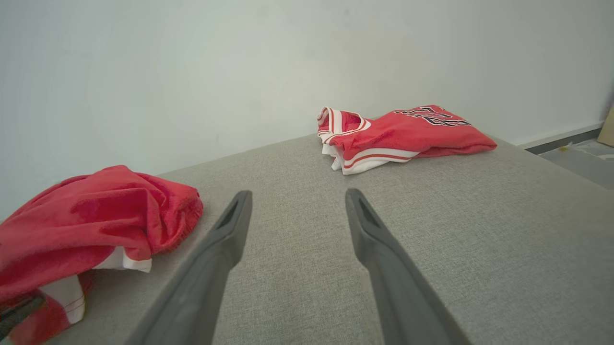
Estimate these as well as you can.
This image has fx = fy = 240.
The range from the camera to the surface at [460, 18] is 53.9 centimeters.
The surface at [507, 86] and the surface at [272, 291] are 83.4 centimeters apart.
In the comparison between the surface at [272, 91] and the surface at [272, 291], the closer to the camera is the surface at [272, 291].
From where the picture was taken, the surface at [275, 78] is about 55.3 centimeters away.
